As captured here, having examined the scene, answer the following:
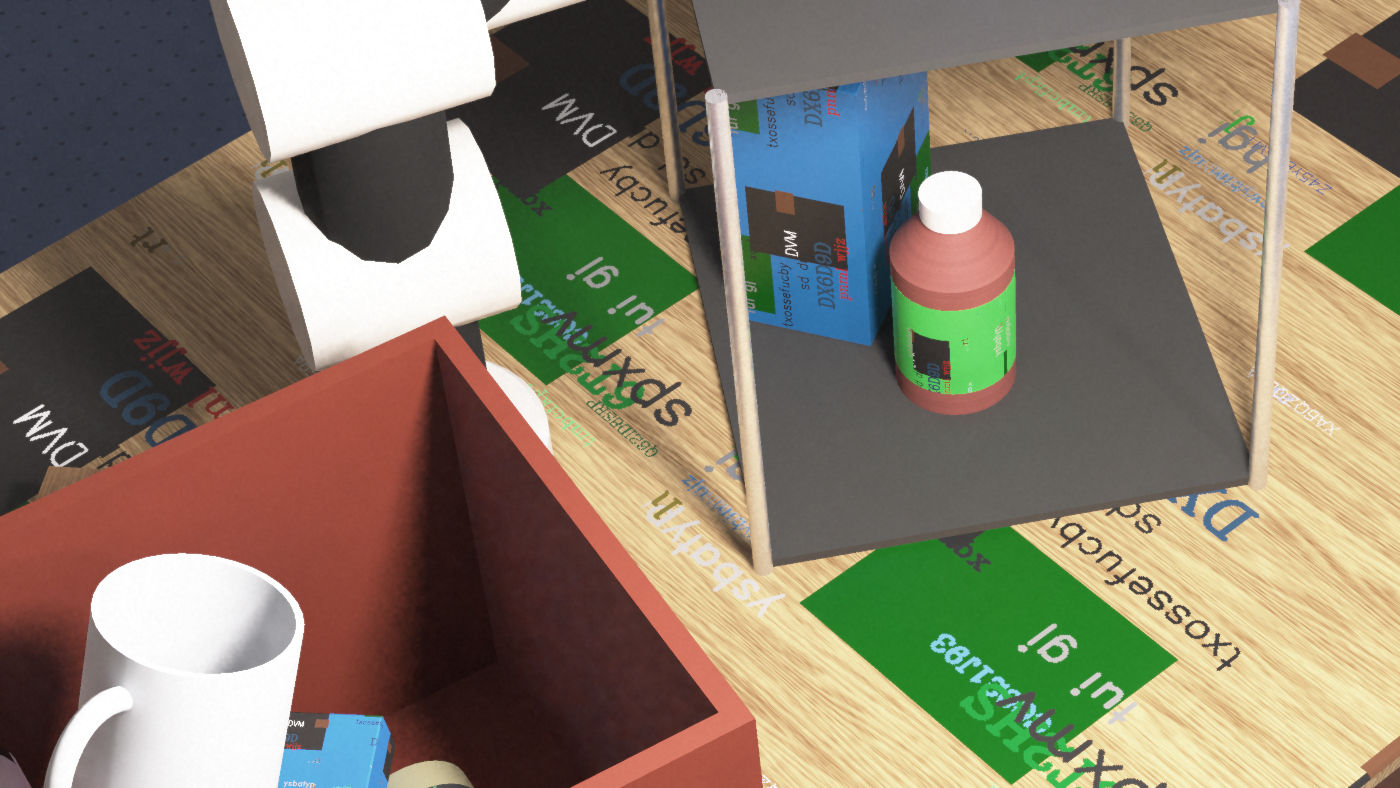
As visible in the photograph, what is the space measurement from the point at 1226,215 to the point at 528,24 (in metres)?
0.421

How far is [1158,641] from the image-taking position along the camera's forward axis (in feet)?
4.979

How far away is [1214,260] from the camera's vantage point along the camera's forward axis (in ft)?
5.537

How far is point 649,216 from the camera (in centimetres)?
174.5

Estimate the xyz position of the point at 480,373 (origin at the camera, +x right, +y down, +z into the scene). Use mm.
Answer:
(-92, -9, 1364)

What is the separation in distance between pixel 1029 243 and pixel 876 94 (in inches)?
6.74

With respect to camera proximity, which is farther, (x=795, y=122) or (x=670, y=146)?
(x=670, y=146)

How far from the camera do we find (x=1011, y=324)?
159.8 cm

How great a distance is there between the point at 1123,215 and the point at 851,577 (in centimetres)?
27.8

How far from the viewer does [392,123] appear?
4.551ft

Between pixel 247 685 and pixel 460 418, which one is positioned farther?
pixel 460 418

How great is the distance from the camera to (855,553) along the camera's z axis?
1569 millimetres

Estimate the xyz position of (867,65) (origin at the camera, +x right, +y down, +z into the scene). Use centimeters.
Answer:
(7.0, -13.7, 135.6)

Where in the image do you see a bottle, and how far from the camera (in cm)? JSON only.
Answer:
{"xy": [953, 300], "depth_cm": 156.2}

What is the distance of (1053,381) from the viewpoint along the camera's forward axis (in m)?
1.630

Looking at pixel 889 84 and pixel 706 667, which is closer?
pixel 706 667

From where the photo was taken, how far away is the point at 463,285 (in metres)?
1.475

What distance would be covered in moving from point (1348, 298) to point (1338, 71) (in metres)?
0.176
